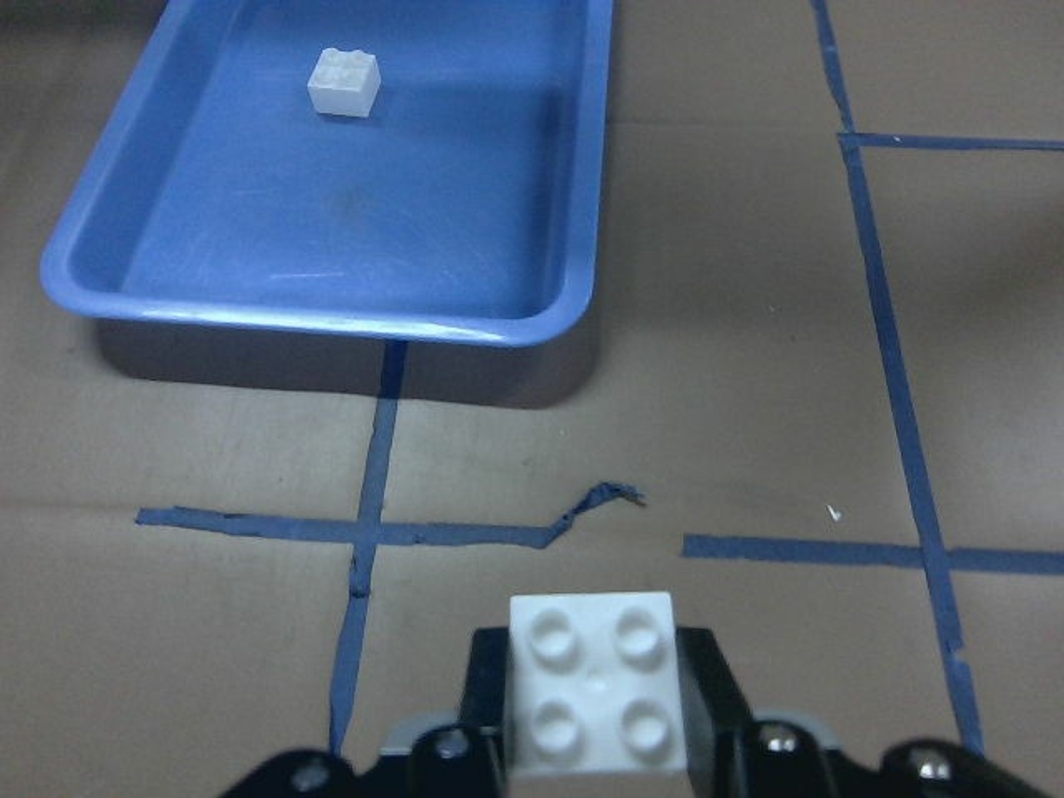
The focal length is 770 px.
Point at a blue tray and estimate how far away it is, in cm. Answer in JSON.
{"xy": [438, 216], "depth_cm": 41.6}
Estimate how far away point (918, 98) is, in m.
0.459
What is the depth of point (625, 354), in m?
0.375
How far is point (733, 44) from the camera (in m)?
0.483
